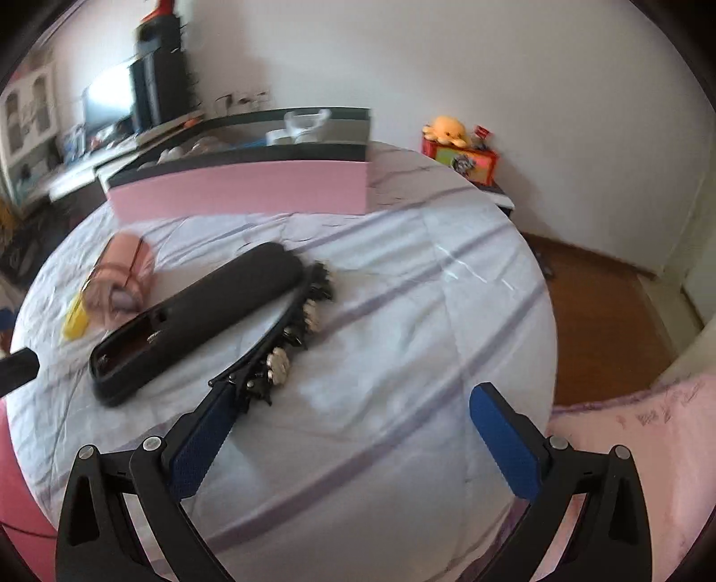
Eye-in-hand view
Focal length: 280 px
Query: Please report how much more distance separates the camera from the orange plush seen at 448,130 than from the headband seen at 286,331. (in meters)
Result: 0.796
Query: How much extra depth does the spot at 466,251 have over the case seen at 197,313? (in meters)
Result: 0.056
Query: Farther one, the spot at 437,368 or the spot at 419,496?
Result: spot at 437,368
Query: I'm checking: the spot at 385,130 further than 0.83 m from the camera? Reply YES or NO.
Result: YES
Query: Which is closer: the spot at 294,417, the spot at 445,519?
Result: spot at 445,519
